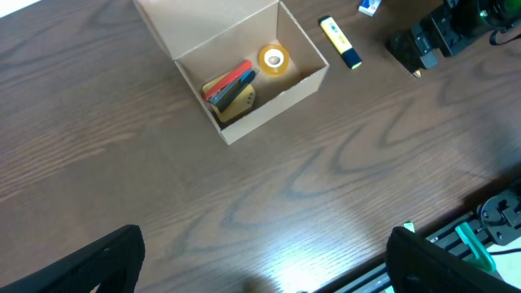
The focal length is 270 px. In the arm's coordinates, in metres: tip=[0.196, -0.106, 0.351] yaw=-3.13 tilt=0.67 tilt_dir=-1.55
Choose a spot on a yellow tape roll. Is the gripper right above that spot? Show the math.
Yellow tape roll: pixel (273, 56)
Going straight down, the gripper lands at: (261, 211)
Offset right in the picture ≈ 0.019 m
Offset up in the picture ≈ 0.279 m
Picture right, in the arm's axes = (cos(yaw), sin(yaw)) = (cos(-3.13), sin(-3.13)) = (-1.000, -0.012)
Picture up, in the arm's axes = (-sin(yaw), cos(yaw)) = (0.012, -1.000)
Move = offset right · picture right + offset up · picture up = 0.019 · (-1.000, -0.012) + 0.279 · (0.012, -1.000) = (-0.016, -0.279) m
Target = tip + move = (0.196, -0.106) + (-0.016, -0.279) = (0.180, -0.385) m
Distance to move = √((-0.016)² + (-0.279)²) = 0.279 m
Lined up (within 0.02 m)? 0.279 ≥ 0.02, so no
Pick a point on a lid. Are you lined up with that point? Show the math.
Lid: pixel (185, 21)
Going straight down, the gripper lands at: (261, 211)
Offset right in the picture ≈ -0.125 m
Offset up in the picture ≈ 0.291 m
Picture right, in the arm's axes = (cos(yaw), sin(yaw)) = (cos(-3.13), sin(-3.13)) = (-1.000, -0.012)
Picture up, in the arm's axes = (-sin(yaw), cos(yaw)) = (0.012, -1.000)
Move = offset right · picture right + offset up · picture up = -0.125 · (-1.000, -0.012) + 0.291 · (0.012, -1.000) = (0.128, -0.289) m
Target = tip + move = (0.196, -0.106) + (0.128, -0.289) = (0.324, -0.395) m
Distance to move = √(0.128² + (-0.289)²) = 0.316 m
Lined up (within 0.02 m)? 0.316 ≥ 0.02, so no
